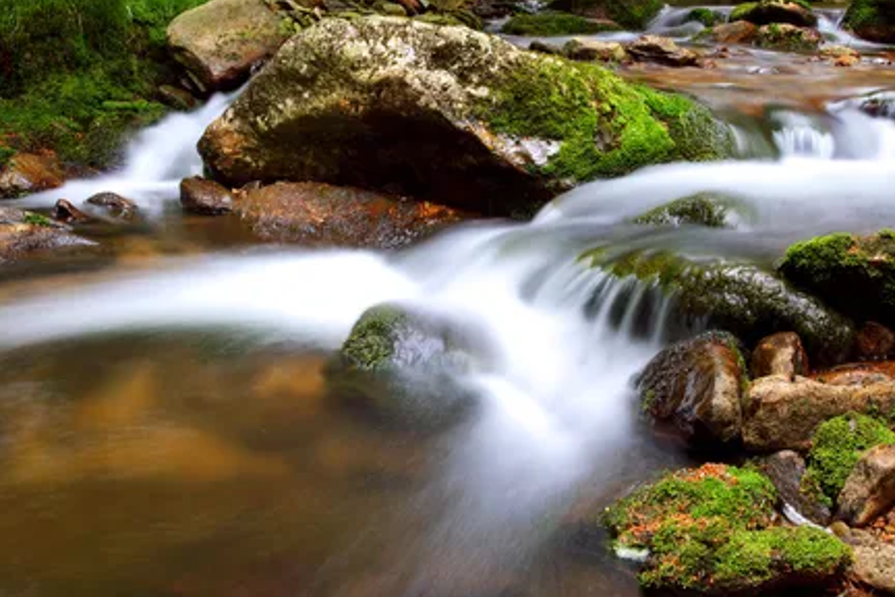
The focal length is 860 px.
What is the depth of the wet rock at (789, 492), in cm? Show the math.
Opposite edges: (774, 452), (822, 526)
Physical span ≈ 33.6 cm
Span in the image = √((822 − 774)² + (526 − 452)²) = 88 px
Distance = focal length × physical span / span in the image = 860 × 33.6 / 88 = 328.4 cm
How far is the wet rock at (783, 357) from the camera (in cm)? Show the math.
Opposite edges: (751, 355), (806, 355)
Physical span ≈ 26.0 cm
Span in the image = 806 − 751 = 55 px
Distance = focal length × physical span / span in the image = 860 × 26.0 / 55 = 406.5 cm
